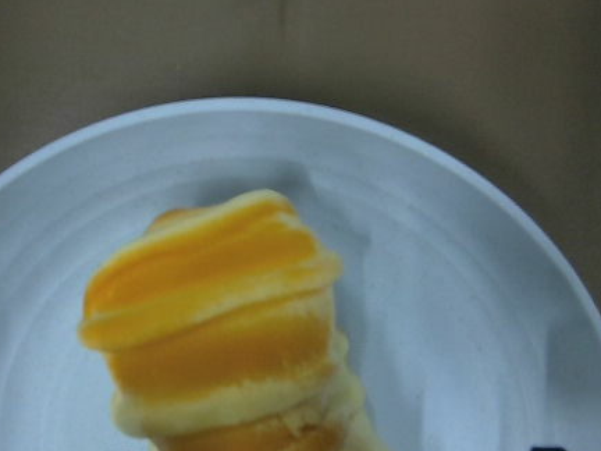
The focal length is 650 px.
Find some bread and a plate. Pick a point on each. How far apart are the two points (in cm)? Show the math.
Bread: pixel (235, 357), depth: about 14.1 cm
Plate: pixel (486, 301), depth: about 17.7 cm
Gap across the image: about 6.6 cm
Depth gap = 17.7 - 14.1 = 3.6 cm
Total distance = sqrt(gap across the image^2 + depth gap^2) = sqrt(6.6^2 + 3.6^2) = 7.5 cm
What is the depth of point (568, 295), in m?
0.159
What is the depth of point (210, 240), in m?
0.146
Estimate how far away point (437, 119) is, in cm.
18.0
